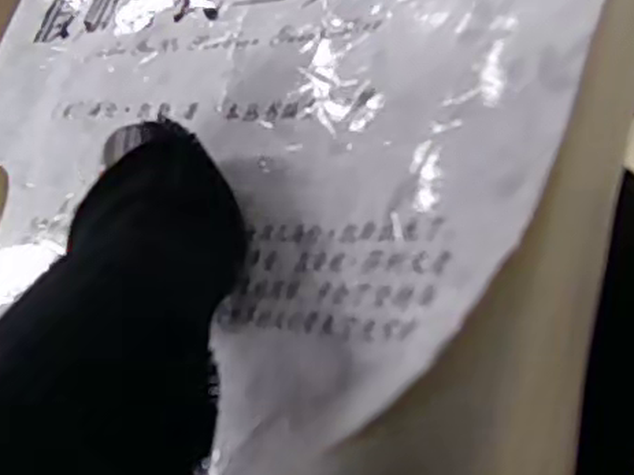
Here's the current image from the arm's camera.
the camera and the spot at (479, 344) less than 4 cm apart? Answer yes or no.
No.
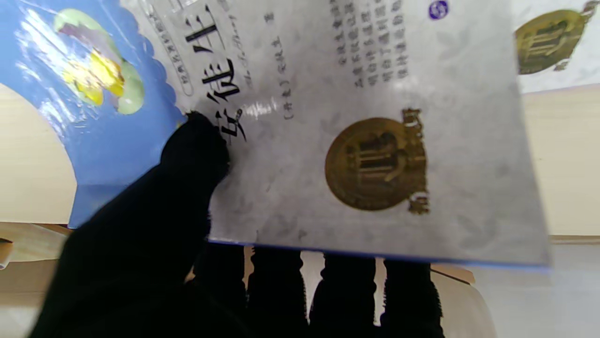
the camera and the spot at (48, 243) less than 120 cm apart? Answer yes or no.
Yes.
